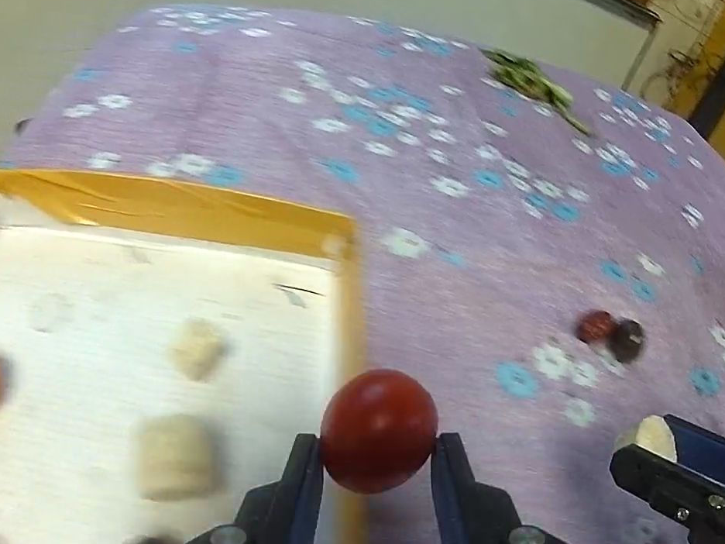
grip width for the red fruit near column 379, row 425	3.2 cm.
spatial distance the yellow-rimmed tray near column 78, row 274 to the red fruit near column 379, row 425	20.3 cm.
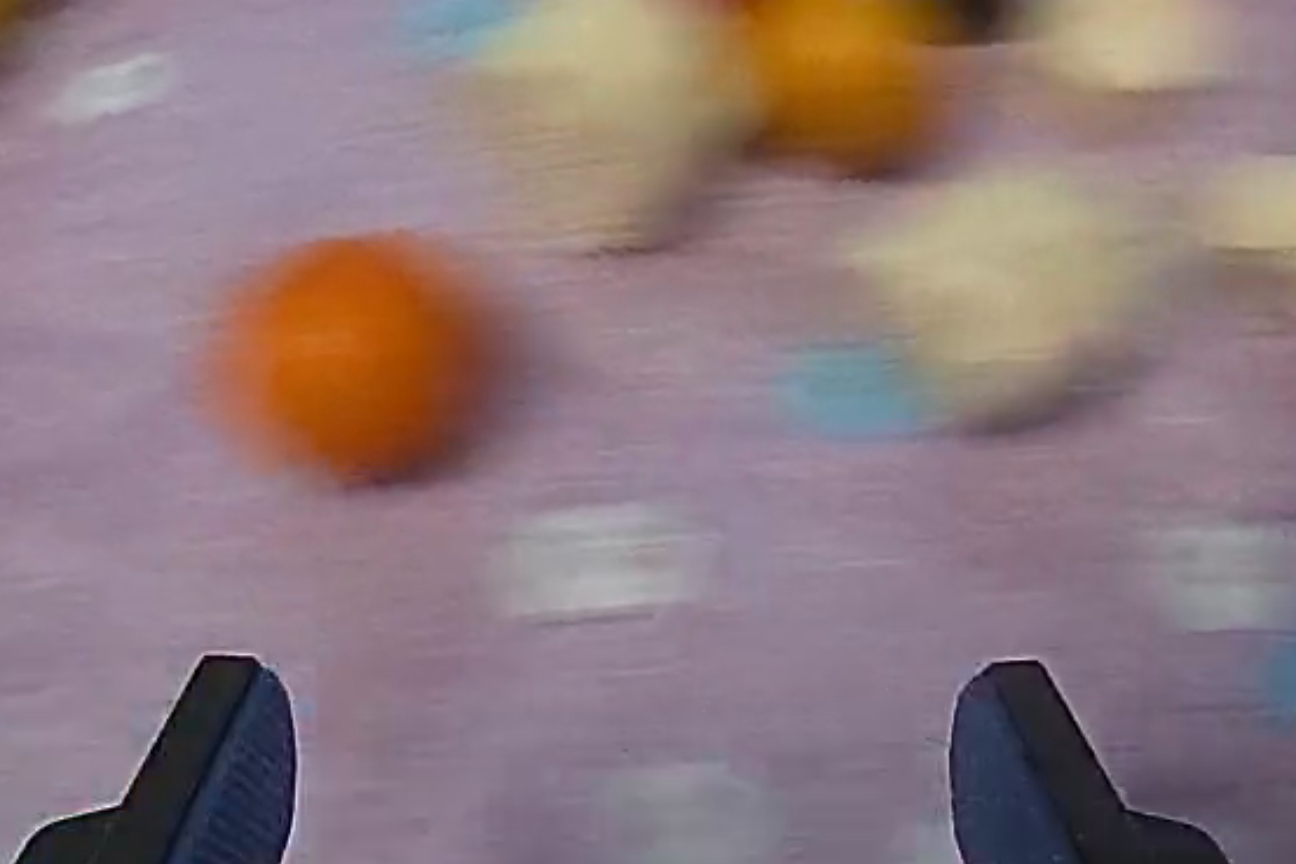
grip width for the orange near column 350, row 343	3.5 cm.
